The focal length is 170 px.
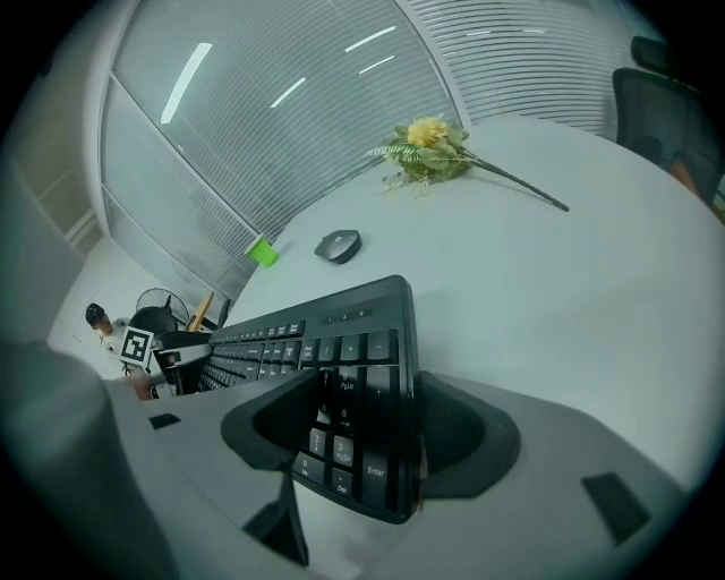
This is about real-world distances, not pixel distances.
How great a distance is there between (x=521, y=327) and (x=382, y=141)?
0.659 m

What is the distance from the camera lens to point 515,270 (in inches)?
4.01

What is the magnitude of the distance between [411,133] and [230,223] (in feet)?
3.320

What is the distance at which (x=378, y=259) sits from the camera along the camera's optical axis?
0.637 feet

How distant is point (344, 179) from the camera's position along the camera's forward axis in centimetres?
60.2

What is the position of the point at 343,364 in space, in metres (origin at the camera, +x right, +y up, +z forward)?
(-0.013, -0.049, 0.104)

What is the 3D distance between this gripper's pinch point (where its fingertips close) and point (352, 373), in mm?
8

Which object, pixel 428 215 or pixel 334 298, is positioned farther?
pixel 428 215

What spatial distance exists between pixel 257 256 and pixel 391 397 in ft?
1.515

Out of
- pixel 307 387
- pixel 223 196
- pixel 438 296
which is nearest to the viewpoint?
pixel 307 387

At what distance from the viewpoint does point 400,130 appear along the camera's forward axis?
0.226 meters

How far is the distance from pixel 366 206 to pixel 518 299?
296 millimetres

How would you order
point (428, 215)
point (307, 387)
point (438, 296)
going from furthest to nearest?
point (428, 215) > point (438, 296) > point (307, 387)

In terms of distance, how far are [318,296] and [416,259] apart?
128 mm

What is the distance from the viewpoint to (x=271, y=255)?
1.395 feet

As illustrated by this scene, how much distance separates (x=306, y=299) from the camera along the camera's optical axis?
229mm

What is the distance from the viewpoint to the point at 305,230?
17.64 inches

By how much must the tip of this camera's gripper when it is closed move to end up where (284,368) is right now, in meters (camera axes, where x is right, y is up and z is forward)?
(-0.055, -0.010, 0.013)

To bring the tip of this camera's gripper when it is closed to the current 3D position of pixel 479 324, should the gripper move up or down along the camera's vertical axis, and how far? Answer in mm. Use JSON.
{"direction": "up", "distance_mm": 29}

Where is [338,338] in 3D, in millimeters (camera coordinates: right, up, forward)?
(-17, -34, 113)

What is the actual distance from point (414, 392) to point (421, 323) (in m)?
0.053

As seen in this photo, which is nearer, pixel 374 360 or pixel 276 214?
pixel 374 360

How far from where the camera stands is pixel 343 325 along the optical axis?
11.6cm

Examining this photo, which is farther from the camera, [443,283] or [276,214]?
[276,214]

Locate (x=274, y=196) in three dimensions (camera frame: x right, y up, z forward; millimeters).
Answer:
(-408, 421, 679)

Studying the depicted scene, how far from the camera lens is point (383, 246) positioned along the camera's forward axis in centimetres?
20.5

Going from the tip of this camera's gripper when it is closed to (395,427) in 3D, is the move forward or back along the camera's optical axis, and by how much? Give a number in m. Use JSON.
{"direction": "back", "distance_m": 0.032}
